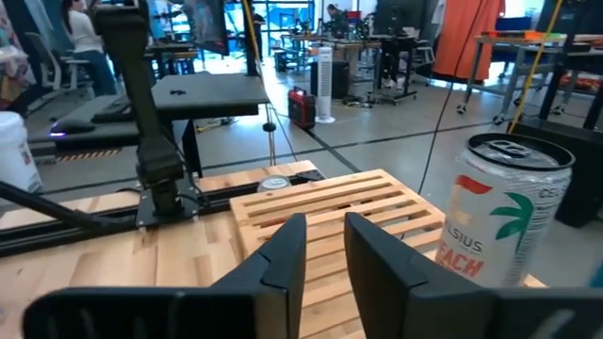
Prompt: Give the along-axis distance from the fingertip plane to the white canned beverage.
Response: 6.3 centimeters

Prompt: lateral delta fingertips to the white canned beverage
Response: 11.2 centimeters to the right

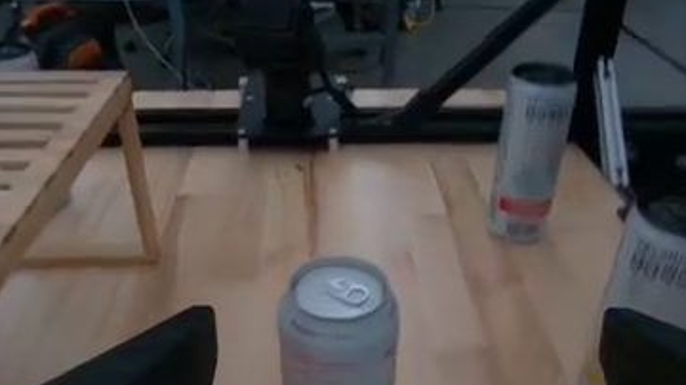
Prompt: Give the along-axis distance from the fingertip plane to the red can.
Response: 17.4 centimeters

Prompt: lateral delta fingertips to the red can
Response: 2.5 centimeters to the left

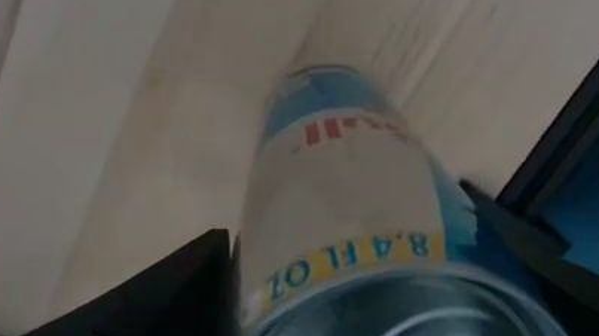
Prompt: lateral delta fingertips to the slim blue-and-silver can at (x=357, y=199)
Response: 0.3 centimeters to the left

